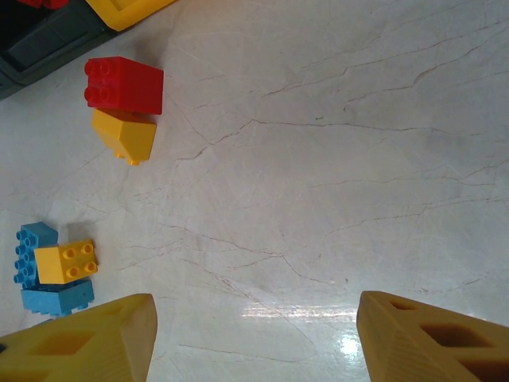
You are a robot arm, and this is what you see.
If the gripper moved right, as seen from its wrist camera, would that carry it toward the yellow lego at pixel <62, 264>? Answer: no
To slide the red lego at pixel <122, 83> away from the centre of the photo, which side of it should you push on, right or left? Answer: right
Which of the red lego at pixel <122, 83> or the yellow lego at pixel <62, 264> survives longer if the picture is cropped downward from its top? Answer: the yellow lego
